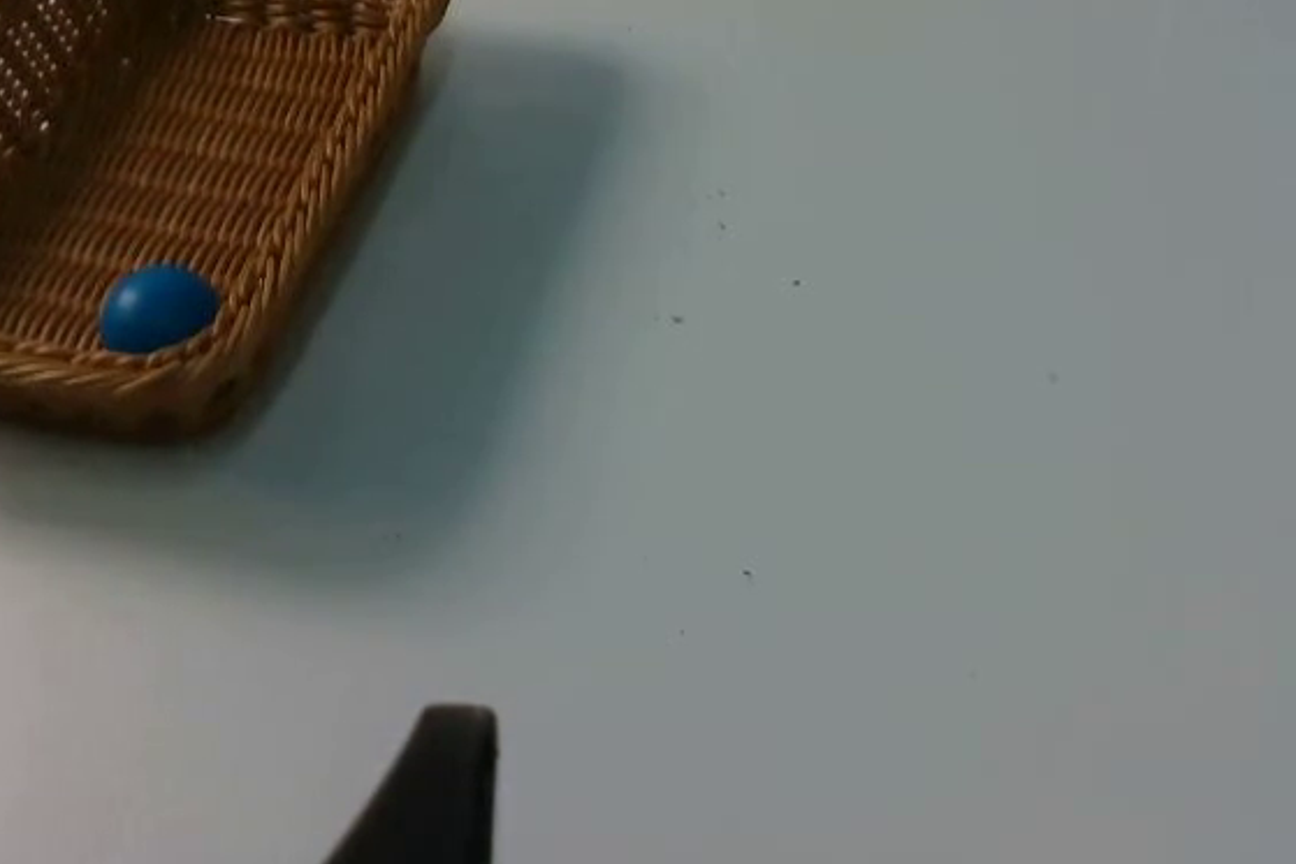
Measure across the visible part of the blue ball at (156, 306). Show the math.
Real span ~ 3.9 cm
Edges: (101, 326), (211, 287)
Span in the image = sqrt((211 - 101)**2 + (326 - 287)**2) = 117 px
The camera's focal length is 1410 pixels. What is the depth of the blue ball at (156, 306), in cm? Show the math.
Distance = focal length * real span / span in the image = 1410 * 3.9 / 117 = 47.0 cm
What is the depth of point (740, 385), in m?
0.50
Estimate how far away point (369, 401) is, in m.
0.50
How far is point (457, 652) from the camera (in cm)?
42.9
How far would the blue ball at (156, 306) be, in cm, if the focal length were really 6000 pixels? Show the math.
Distance = focal length * real span / span in the image = 6000 * 3.9 / 117 = 200.0 cm
